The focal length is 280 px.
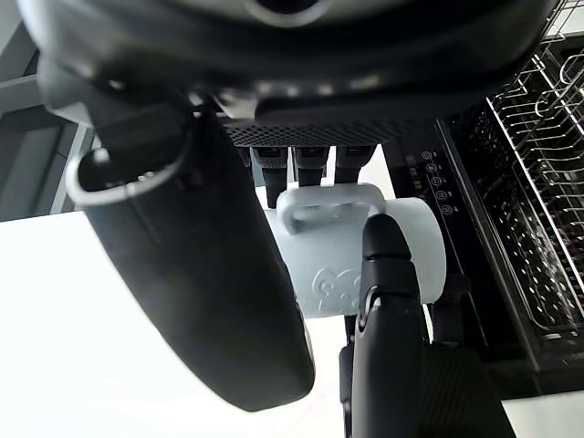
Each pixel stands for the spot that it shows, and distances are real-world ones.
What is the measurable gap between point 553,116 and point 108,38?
23.98 inches

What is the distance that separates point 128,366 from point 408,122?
51.7cm

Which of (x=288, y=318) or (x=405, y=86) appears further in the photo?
(x=288, y=318)

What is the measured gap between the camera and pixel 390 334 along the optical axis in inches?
4.05

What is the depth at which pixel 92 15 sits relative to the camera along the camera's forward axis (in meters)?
0.040

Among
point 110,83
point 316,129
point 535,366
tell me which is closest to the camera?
point 110,83

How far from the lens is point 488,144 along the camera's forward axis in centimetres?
44.5

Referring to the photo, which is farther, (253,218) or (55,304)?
(55,304)

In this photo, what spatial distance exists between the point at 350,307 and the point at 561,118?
526 mm

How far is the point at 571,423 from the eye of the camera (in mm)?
270

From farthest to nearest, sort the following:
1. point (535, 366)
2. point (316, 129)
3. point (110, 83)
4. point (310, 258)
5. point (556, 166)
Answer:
point (556, 166)
point (535, 366)
point (310, 258)
point (316, 129)
point (110, 83)

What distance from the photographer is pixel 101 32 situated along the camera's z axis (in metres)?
0.040

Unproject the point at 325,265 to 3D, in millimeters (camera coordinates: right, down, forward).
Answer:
(16, 24, 150)

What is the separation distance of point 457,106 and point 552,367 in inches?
15.80

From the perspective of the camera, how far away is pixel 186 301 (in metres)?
0.060

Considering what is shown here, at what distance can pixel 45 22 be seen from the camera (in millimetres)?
40

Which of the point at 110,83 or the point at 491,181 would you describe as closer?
the point at 110,83

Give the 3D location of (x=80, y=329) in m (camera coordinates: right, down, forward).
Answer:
(-0.355, 0.180, 0.451)

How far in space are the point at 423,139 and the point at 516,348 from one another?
1.042 ft

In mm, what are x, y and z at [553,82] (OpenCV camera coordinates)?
(431, -231, 449)

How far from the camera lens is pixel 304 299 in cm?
14.9

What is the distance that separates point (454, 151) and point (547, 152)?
13.8 centimetres

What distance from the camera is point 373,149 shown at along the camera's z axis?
114 millimetres
